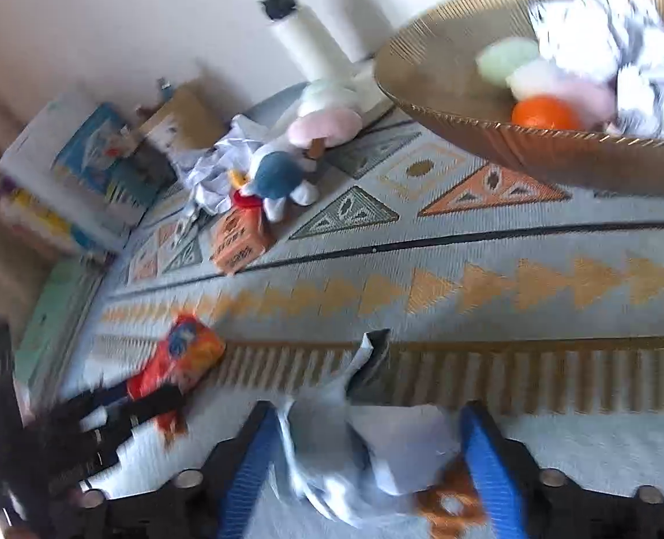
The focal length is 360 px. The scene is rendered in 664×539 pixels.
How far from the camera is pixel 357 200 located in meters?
0.245

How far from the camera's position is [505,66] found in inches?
7.82

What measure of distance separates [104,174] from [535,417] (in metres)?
0.670

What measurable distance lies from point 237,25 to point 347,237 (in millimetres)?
367

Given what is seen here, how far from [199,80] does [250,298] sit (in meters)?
0.409

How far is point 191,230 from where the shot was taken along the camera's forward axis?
390mm

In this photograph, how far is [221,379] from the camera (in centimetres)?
22.1

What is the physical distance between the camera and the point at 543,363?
12.0cm

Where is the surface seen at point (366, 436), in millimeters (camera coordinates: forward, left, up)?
(108, -11, -55)

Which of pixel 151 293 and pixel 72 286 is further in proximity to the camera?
pixel 72 286

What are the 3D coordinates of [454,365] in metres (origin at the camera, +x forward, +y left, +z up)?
(0.142, -0.052, -0.040)

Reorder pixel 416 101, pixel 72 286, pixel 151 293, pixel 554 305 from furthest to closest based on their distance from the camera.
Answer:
1. pixel 72 286
2. pixel 151 293
3. pixel 416 101
4. pixel 554 305

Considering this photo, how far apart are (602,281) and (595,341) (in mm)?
29

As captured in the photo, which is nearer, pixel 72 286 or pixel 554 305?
pixel 554 305

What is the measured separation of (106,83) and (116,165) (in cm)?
16.2

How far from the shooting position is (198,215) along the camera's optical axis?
34.5 cm

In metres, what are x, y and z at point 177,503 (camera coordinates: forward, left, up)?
(0.062, 0.036, -0.051)

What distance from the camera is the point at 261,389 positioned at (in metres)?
0.196

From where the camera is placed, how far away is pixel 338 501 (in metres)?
0.108

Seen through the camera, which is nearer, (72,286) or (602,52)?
(602,52)

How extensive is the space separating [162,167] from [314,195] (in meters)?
0.425

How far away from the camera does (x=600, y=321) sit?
0.375ft

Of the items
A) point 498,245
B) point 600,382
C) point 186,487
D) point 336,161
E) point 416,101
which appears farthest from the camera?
point 336,161
